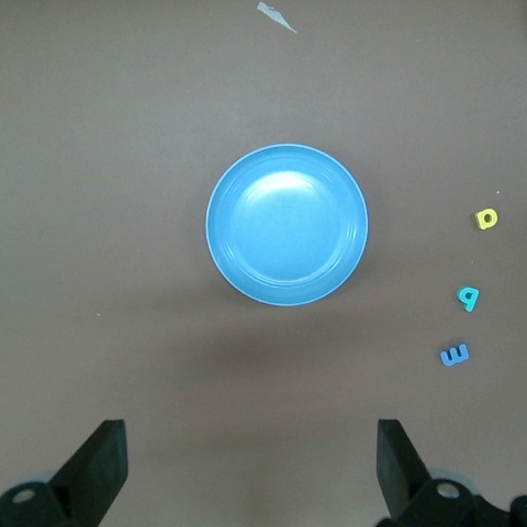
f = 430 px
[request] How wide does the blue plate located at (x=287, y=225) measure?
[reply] 20.1 cm
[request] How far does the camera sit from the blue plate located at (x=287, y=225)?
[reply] 53.6 cm
